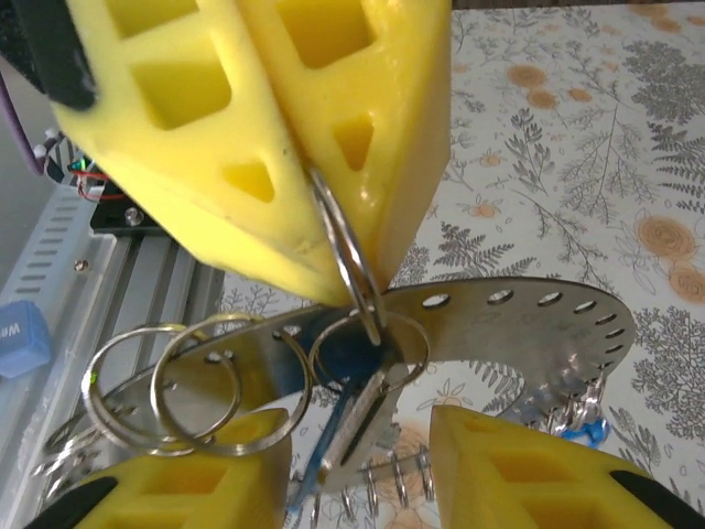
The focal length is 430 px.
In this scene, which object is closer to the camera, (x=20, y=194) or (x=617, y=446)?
(x=617, y=446)

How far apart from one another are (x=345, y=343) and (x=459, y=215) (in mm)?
261

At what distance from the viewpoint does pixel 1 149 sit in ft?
1.26

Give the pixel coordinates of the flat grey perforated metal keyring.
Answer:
(529, 325)

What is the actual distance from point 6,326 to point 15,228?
0.383ft

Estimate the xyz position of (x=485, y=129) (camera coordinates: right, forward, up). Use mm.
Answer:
(117, 387, 121)

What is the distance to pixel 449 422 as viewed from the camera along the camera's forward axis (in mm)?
79

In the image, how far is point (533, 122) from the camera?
1.280ft

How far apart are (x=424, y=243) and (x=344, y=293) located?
0.27 meters

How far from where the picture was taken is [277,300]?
28.9 centimetres

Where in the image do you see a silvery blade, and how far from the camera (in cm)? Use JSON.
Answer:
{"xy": [355, 423], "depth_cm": 9.2}

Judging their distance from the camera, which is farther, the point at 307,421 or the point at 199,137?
the point at 307,421

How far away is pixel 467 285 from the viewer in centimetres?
8.6

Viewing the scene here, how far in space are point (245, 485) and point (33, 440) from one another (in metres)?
0.25

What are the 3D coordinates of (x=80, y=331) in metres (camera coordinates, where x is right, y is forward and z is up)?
(-0.179, 0.278, -0.044)

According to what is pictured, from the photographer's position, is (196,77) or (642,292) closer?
(196,77)

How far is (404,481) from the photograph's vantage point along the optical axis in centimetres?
22.6

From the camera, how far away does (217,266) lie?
0.06 m

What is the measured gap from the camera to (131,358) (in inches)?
10.56
